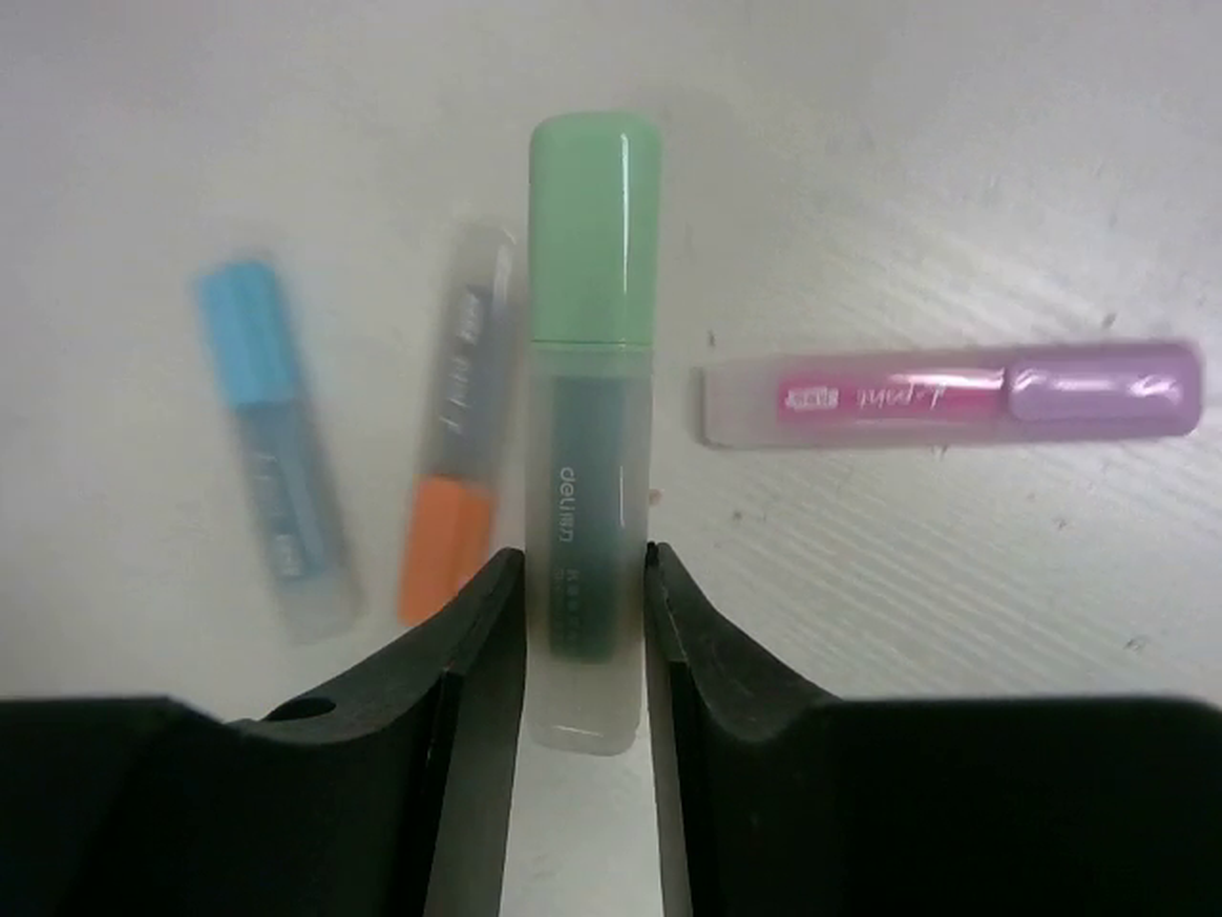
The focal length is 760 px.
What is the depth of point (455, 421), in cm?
21.7
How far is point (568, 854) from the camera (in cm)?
21.8
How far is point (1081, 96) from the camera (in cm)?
19.3
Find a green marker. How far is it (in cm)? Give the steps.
Location: (596, 163)
Endpoints: (579, 749), (597, 113)
Size in pixels = √((597 − 579)² + (749 − 113)²) = 636 px
Real size ≈ 11.2 cm
Distance = focal length × real size ÷ size in pixels = 760 × 11.2 ÷ 636 = 13.4 cm
